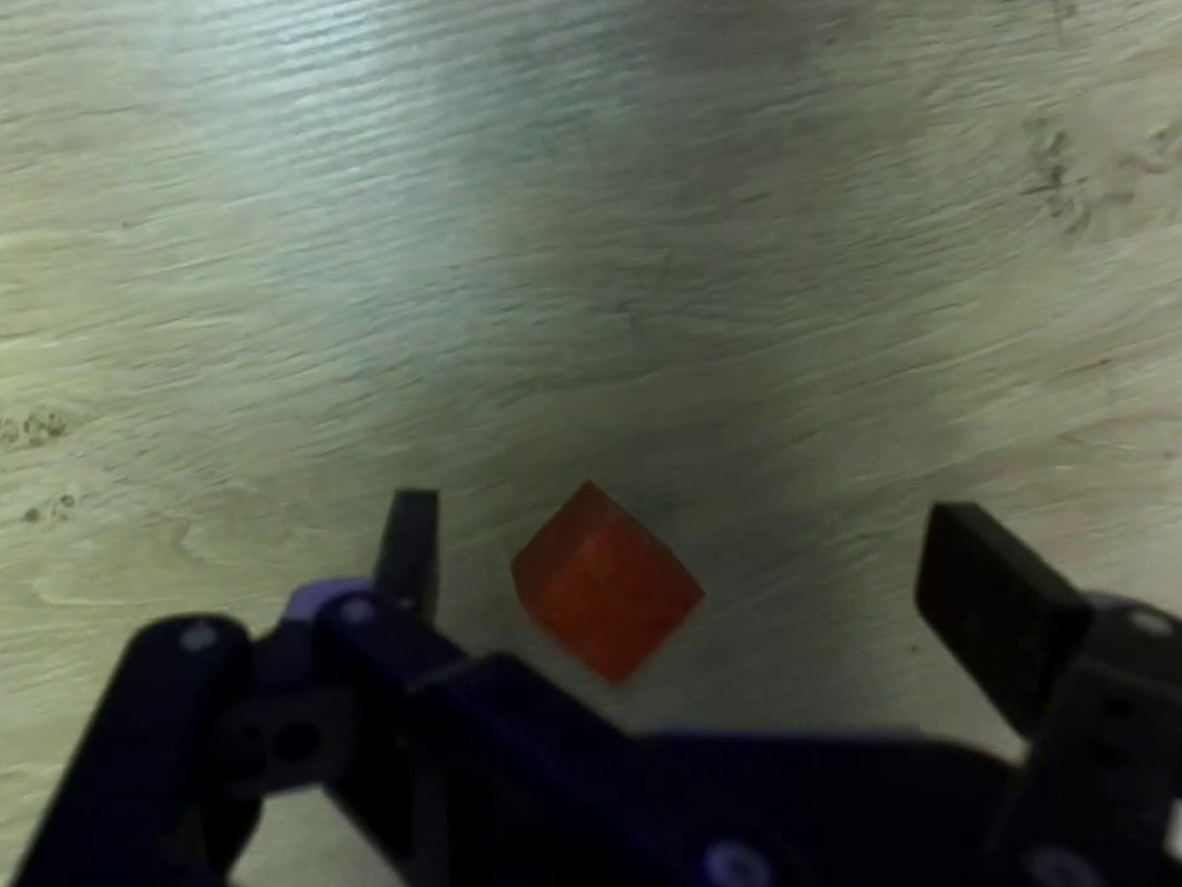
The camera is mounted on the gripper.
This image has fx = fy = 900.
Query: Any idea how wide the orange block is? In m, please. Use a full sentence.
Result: The orange block is approximately 0.050 m in width.
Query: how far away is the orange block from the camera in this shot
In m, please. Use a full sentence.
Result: The z-distance from the camera to the orange block is 0.259 m.
